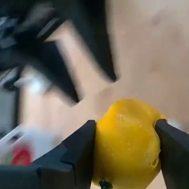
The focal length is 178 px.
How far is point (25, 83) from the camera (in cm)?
44.9
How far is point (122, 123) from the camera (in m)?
0.090
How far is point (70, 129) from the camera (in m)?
0.373
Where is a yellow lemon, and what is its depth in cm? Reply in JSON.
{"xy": [127, 145], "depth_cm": 8.4}
